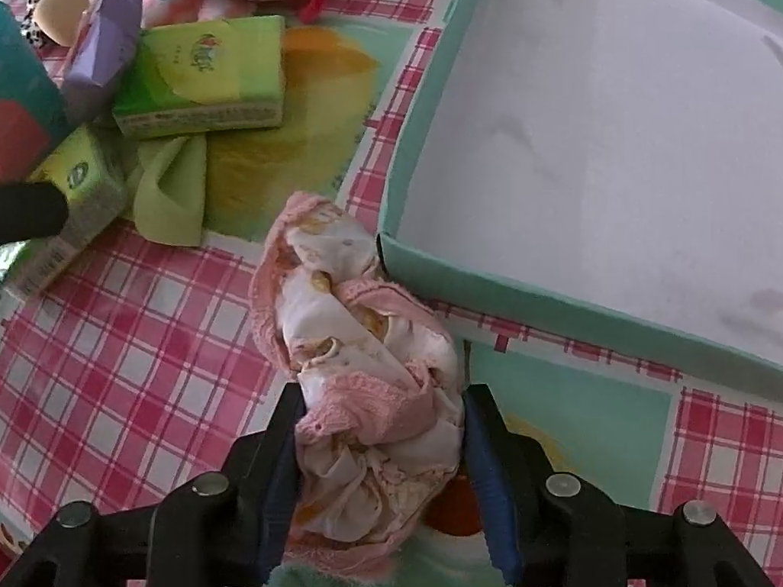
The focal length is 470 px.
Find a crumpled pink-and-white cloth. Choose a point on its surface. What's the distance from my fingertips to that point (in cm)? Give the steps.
Where the fingertips would meet: at (384, 401), depth ≈ 12.9 cm
Crumpled pink-and-white cloth: at (365, 368), depth ≈ 10.5 cm
Ahead = object depth − fingertip depth = 10.5 − 12.9 = -2.4 cm
Right of the fingertips ≈ -0.5 cm
Down from the fingertips ≈ -1.5 cm
Total distance = √(ahead² + right² + down²) = √((-2.4)² + (-0.5)² + (-1.5)²) = 2.9 cm
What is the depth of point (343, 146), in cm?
16.6
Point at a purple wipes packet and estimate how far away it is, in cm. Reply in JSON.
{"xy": [114, 31], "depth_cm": 12.4}
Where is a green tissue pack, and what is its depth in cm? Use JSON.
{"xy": [204, 77], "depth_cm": 15.0}
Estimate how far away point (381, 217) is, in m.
0.116
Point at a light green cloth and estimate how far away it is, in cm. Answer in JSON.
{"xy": [169, 191], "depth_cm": 15.4}
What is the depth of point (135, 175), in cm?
16.2
